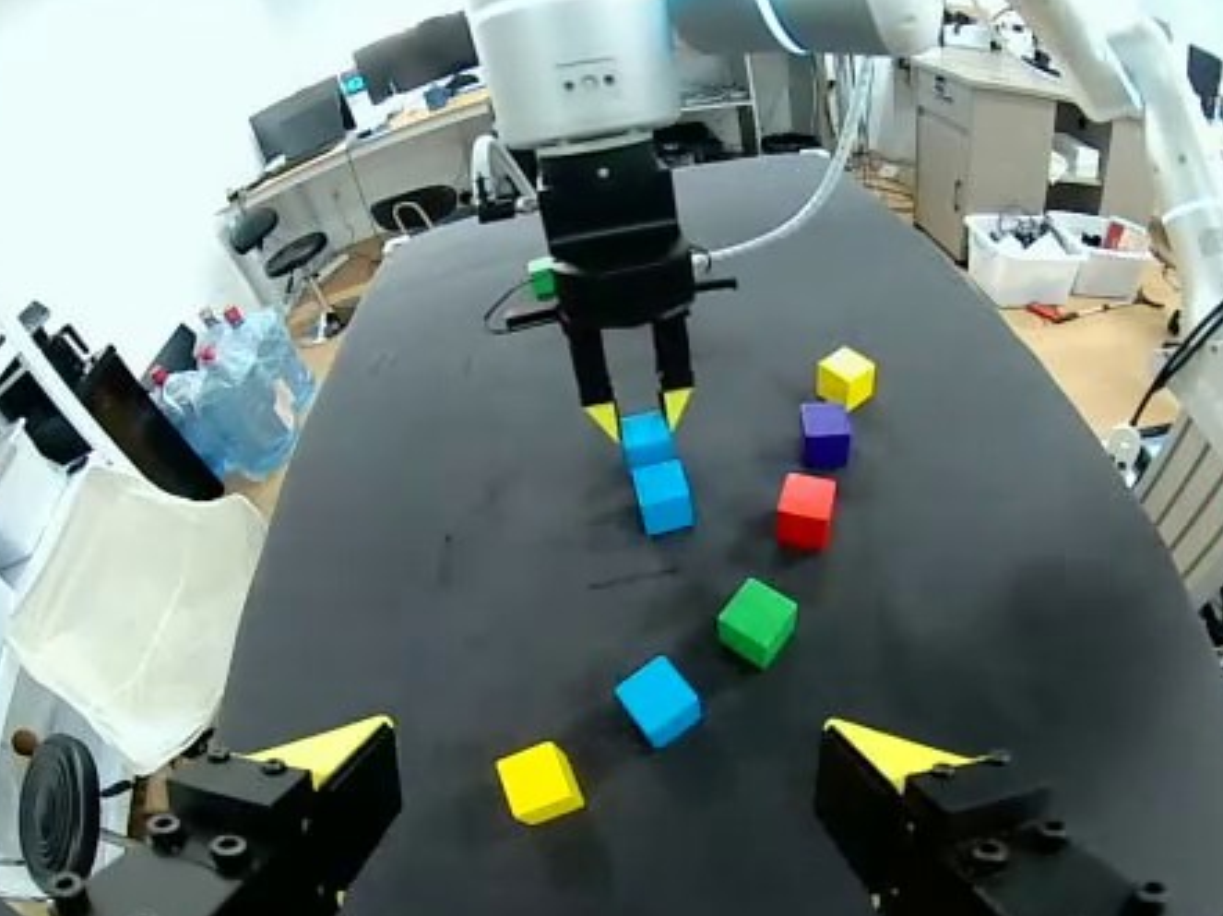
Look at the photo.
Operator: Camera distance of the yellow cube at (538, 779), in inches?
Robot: Approx. 10.0 inches.
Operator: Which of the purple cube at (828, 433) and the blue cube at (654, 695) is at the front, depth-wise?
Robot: The blue cube.
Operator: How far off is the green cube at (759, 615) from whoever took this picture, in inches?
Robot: Approx. 11.1 inches.
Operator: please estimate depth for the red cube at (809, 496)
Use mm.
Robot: Approx. 319 millimeters.
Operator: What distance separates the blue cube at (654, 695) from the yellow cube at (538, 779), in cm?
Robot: Approx. 6.8 centimeters.
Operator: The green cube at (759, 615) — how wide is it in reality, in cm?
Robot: Approx. 3.4 centimeters.
